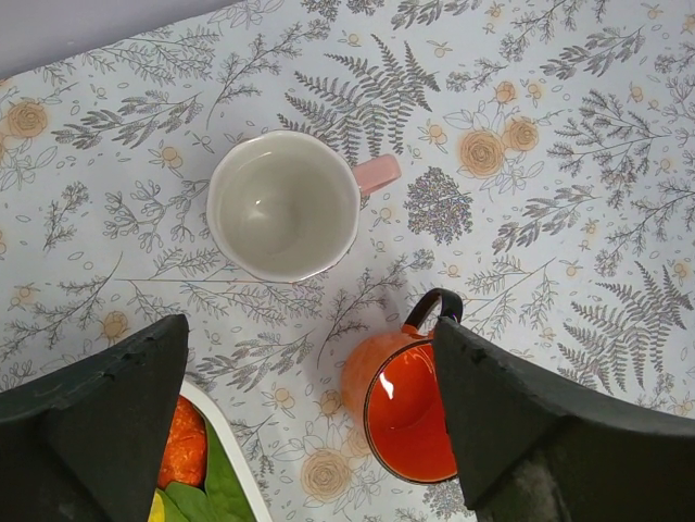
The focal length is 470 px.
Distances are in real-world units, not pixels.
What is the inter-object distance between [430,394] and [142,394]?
0.303 meters

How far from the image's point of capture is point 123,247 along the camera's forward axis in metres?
0.336

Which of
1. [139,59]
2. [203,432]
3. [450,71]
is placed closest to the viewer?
[203,432]

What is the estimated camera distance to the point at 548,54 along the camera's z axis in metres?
0.417

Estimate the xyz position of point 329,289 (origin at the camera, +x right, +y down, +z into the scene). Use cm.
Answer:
(-1.5, 2.3, 36.8)

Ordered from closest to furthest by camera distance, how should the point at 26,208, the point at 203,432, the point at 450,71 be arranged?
the point at 203,432, the point at 26,208, the point at 450,71

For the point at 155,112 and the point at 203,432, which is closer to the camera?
the point at 203,432

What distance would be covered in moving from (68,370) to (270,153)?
7.27 inches

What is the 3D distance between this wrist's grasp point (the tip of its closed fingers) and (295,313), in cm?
21.6

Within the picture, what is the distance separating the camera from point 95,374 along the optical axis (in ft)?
0.291

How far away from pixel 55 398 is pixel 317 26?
1.203 ft

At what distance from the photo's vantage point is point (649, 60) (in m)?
0.438

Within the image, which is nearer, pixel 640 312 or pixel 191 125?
pixel 191 125

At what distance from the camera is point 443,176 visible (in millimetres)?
392

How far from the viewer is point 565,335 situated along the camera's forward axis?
0.410 meters

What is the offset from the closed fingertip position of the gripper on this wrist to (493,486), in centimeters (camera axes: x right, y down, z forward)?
(4.3, 2.7, -5.0)

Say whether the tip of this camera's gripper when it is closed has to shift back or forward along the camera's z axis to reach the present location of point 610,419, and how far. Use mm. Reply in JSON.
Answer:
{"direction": "back", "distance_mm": 78}

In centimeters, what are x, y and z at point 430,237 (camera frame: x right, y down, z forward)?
(6.7, -1.9, 38.7)

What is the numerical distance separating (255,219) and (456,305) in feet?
0.526

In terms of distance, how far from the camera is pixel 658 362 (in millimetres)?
428

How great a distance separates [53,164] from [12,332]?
0.125 metres

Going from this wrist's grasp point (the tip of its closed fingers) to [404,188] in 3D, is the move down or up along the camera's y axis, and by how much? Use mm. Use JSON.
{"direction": "up", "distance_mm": 79}

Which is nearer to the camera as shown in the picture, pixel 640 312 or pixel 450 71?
pixel 450 71

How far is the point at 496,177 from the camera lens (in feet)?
1.318

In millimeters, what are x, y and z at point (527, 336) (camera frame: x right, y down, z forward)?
(150, 64, 402)

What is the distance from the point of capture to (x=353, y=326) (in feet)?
1.216

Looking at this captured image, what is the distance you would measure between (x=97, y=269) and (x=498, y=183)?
32.7cm
